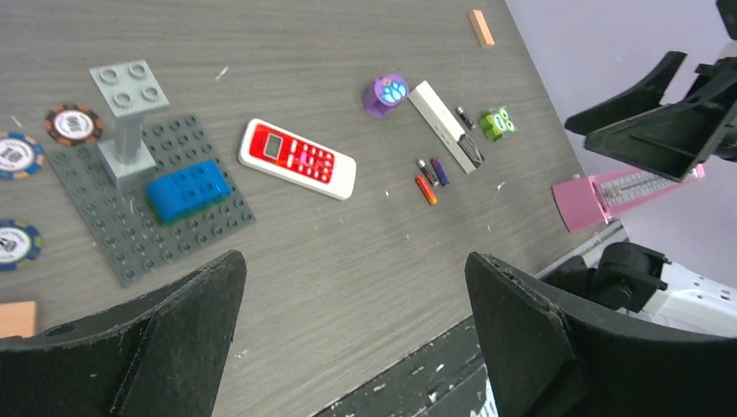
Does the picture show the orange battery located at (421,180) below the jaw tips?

No.

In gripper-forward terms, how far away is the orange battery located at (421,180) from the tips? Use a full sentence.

Only counting the approach direction, the orange battery located at (421,180) is forward of the fingertip plane by 11.2in.

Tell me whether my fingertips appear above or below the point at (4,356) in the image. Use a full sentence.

In the image, the fingertips are above the point at (4,356).

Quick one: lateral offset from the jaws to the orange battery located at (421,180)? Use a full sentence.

The horizontal offset in the image from the tool tip to the orange battery located at (421,180) is 3.0in to the right.

